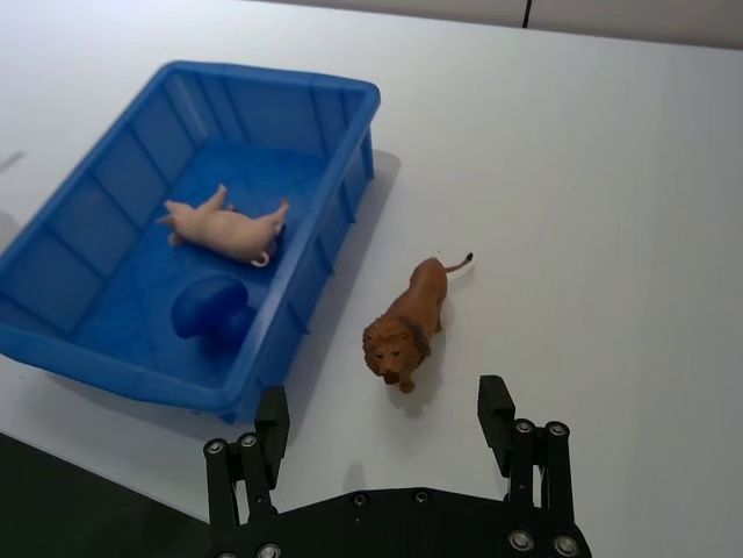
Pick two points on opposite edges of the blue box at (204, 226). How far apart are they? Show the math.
Real size ≈ 18.2 cm
Edges: (72, 172), (328, 277)
Size in the image = √((328 - 72)² + (277 - 172)²) = 277 px
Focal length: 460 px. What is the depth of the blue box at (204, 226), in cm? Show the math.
Distance from the camera = focal length · real size / size in the image = 460 · 18.2 / 277 = 30.2 cm
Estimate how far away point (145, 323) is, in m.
0.31
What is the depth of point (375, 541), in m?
0.10
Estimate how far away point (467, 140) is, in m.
0.38
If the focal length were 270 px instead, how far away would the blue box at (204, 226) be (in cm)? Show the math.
Distance from the camera = focal length · real size / size in the image = 270 · 18.2 / 277 = 17.7 cm
